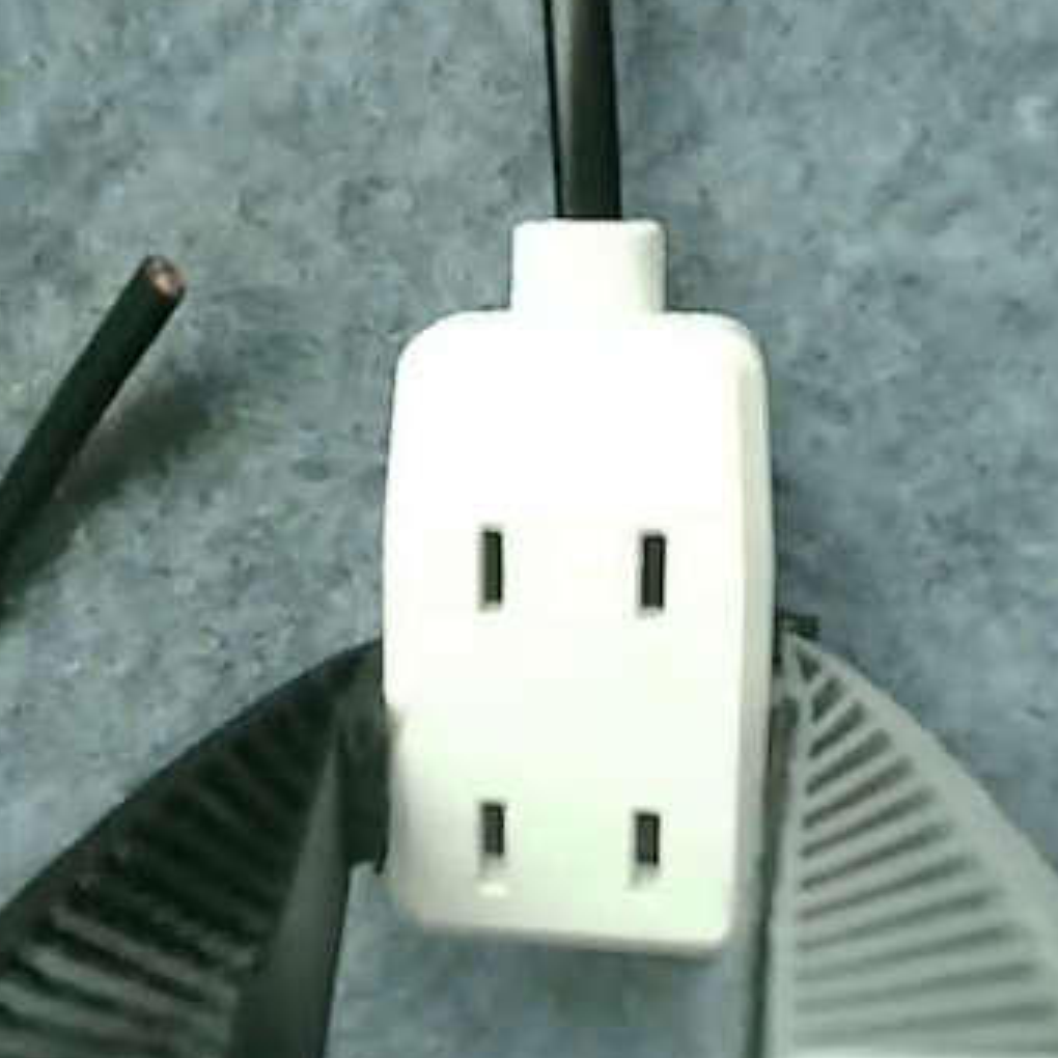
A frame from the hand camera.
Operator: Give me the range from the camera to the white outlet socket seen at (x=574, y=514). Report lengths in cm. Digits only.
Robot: 10.3
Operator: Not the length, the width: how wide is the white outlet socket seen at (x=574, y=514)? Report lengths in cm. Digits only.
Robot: 2.9
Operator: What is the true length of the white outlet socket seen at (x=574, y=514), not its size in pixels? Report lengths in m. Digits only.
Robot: 0.054
